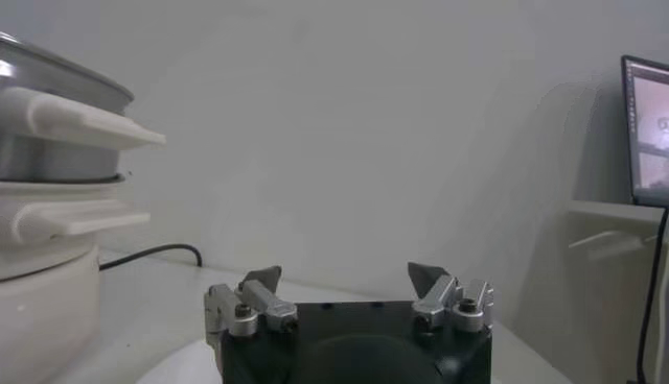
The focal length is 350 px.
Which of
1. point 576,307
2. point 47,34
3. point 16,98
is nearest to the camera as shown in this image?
point 16,98

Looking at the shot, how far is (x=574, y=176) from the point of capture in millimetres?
600

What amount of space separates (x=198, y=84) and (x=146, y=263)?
11.56 inches

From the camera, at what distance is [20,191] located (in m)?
0.186

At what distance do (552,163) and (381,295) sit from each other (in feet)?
1.236

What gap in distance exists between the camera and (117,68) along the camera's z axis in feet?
1.783

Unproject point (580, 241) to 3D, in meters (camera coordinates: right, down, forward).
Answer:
(0.381, 0.068, 0.534)

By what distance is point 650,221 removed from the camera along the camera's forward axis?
42.6 cm

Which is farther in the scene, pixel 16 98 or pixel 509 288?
pixel 509 288

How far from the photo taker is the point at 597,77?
0.591 metres

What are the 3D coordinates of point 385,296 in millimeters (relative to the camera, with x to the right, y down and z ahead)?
(82, 169, 590)

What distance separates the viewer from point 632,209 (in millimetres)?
451

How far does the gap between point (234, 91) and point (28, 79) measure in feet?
1.253

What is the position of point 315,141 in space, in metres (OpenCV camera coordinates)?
(-0.036, -0.093, 0.566)

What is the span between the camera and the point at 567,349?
0.623 m

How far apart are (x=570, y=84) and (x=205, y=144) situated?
62.6 cm

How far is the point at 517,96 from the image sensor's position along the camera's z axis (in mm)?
583

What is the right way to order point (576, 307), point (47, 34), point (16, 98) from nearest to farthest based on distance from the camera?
point (16, 98) < point (47, 34) < point (576, 307)

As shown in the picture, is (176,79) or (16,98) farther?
(176,79)

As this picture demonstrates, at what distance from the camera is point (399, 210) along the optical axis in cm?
58.3

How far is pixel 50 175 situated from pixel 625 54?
0.814 m

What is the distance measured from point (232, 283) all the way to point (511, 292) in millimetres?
477

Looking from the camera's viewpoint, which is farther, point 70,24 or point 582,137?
point 582,137
